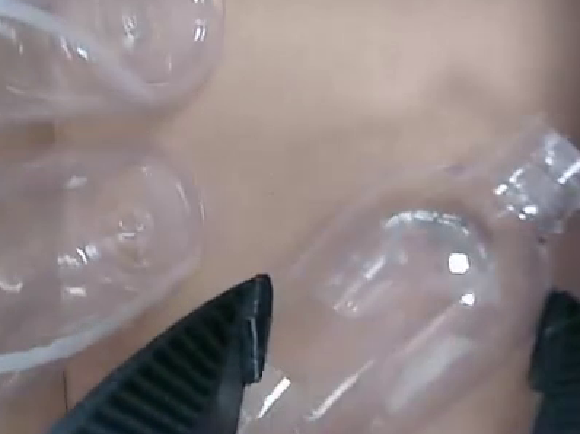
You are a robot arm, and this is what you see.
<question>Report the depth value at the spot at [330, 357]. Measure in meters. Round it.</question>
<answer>The spot at [330, 357] sits about 0.17 meters away.</answer>
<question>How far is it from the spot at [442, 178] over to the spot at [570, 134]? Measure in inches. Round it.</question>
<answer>Looks like 1 inch.</answer>
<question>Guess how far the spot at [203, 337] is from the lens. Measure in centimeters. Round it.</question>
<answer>About 12 centimeters.</answer>
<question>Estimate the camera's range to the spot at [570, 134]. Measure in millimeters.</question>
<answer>I'd estimate 144 millimeters.</answer>
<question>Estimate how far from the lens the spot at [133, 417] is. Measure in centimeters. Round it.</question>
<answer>10 centimeters or so.</answer>
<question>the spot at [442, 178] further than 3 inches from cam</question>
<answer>yes</answer>
